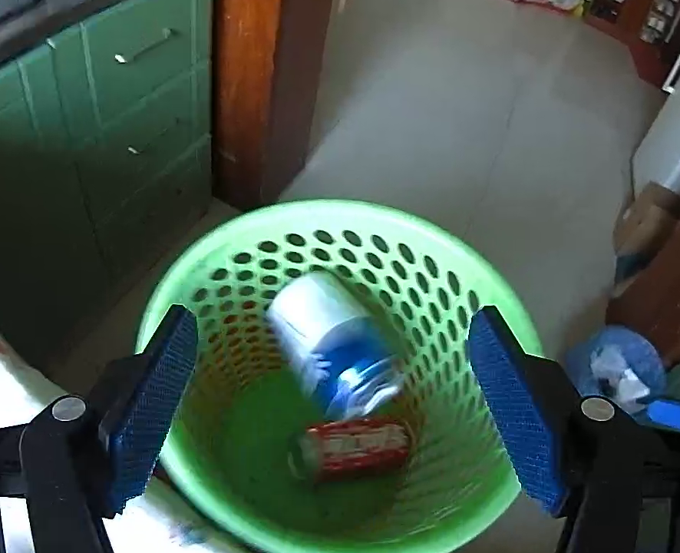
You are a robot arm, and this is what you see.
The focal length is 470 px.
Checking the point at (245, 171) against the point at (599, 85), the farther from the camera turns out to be the point at (599, 85).
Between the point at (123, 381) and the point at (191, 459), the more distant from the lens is the point at (191, 459).
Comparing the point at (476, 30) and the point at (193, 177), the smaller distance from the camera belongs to the point at (193, 177).
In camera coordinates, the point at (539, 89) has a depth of 7 ft.
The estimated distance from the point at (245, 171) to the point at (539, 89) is 6 ft.
